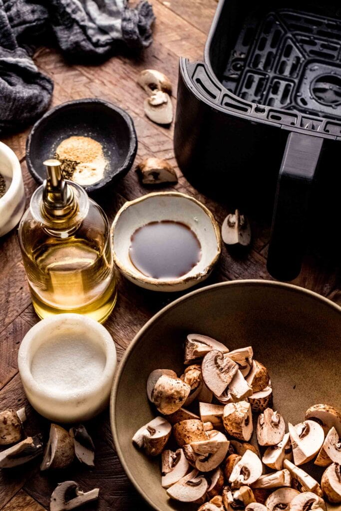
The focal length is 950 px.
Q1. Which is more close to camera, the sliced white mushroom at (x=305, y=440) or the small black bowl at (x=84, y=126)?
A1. sliced white mushroom

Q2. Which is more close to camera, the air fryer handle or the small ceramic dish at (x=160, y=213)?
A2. air fryer handle

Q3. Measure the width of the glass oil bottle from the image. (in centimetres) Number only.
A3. 7.1

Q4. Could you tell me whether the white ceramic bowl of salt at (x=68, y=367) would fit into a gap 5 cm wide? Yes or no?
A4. no

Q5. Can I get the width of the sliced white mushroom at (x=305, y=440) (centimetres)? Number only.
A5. 2.5

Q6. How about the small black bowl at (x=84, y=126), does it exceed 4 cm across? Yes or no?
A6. yes

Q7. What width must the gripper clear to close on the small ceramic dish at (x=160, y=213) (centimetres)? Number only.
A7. 9.6

